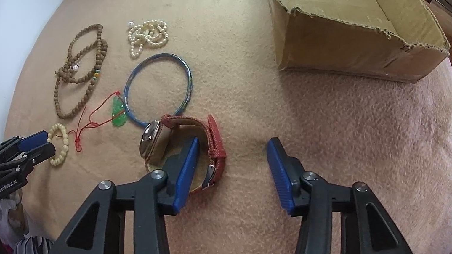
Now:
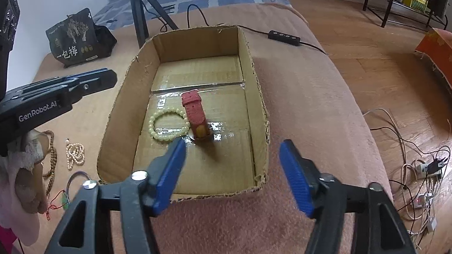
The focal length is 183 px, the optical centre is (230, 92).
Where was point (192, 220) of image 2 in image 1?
[369, 107]
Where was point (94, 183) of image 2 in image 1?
on the gripper
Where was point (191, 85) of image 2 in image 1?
out of view
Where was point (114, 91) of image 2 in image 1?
out of view
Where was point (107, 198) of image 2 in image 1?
on the gripper
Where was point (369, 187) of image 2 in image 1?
on the gripper
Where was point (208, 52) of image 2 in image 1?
out of view
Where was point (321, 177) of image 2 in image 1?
on the gripper
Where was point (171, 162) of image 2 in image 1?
on the gripper
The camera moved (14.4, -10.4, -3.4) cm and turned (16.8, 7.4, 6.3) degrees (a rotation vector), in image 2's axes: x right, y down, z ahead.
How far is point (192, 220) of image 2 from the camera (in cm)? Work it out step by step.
Match in image 1: (369, 107)
Lens distortion: too large to triangulate
Depth ≈ 16.0 cm
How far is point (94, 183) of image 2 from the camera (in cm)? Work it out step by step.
Match in image 1: it moves with the camera, so can't triangulate
Depth ≈ 6.1 cm
